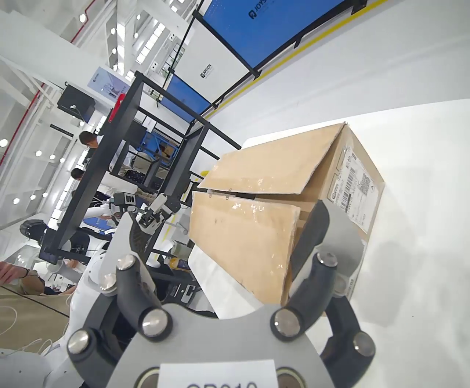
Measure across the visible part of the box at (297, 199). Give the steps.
True size: about 29.4 cm
Edge pixels: (211, 257), (367, 154)
Size in the image = sqrt((367 - 211)^2 + (257 - 154)^2) = 187 px
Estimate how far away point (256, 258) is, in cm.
22.7
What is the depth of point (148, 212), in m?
0.443
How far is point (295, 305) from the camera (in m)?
0.061
